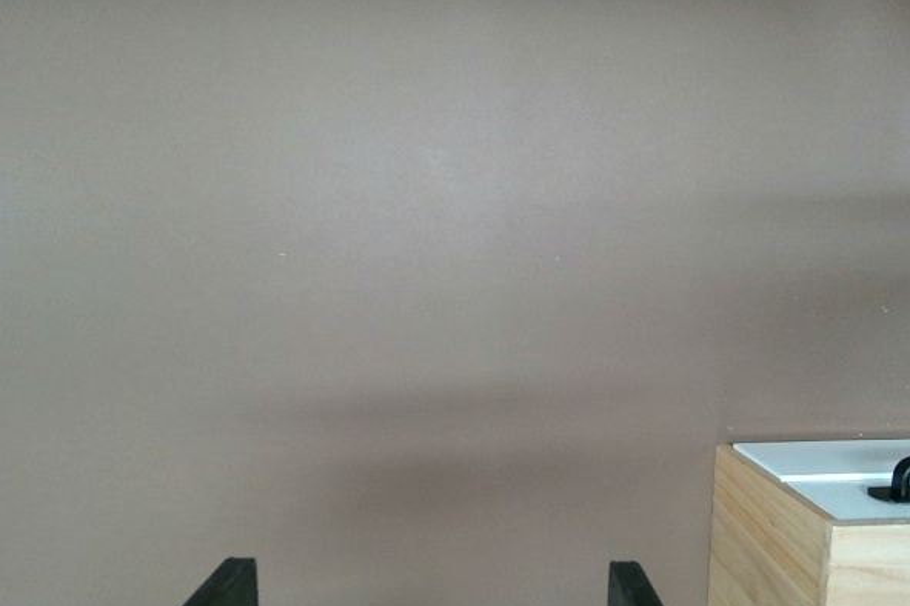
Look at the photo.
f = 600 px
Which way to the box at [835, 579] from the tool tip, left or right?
Right, I think.

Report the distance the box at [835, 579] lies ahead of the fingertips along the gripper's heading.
The box at [835, 579]: 26.8 centimetres.

